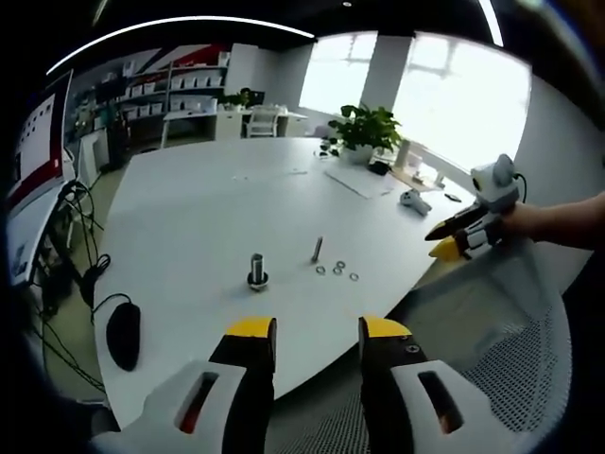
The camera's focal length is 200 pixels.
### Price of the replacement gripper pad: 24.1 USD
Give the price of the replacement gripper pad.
24.1 USD

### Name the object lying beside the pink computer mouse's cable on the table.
The mouse is black, not pink.

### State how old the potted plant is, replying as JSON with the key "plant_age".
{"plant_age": "can't tell from the photo"}

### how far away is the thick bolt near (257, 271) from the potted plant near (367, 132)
Approximately 37.6 inches.

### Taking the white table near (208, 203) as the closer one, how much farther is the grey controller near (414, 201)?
Approximately 9.2 inches.

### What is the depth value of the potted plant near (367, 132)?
Approximately 37.7 inches.

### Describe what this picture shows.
A wide-angle view over gripper jaws with yellow tips shows a white table with a few pieces of metal hardware, a mouse and a leafy plant, while a person's arm holds another gripper at the right.

